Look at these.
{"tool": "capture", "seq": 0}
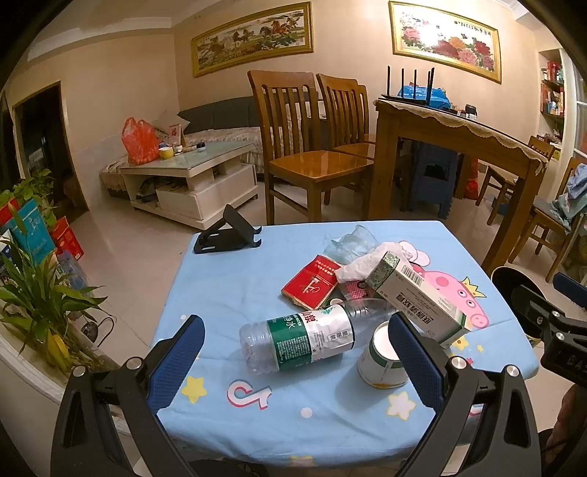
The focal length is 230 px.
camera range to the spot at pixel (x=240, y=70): 213cm
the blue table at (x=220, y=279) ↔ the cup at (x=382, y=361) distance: 30cm
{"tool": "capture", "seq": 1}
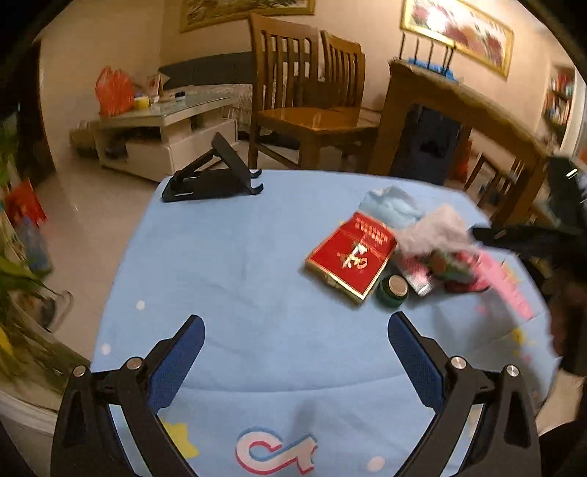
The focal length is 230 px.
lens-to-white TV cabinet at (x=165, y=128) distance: 88cm
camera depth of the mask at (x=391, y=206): 27cm
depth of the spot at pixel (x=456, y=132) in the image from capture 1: 105cm
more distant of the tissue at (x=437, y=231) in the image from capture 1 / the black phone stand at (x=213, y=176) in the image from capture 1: the black phone stand
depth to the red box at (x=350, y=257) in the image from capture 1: 22cm
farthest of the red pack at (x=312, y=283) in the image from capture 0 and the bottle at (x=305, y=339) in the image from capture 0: the red pack
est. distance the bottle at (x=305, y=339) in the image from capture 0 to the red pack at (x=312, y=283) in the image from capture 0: 13cm
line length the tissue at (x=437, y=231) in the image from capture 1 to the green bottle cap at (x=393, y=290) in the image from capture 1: 9cm
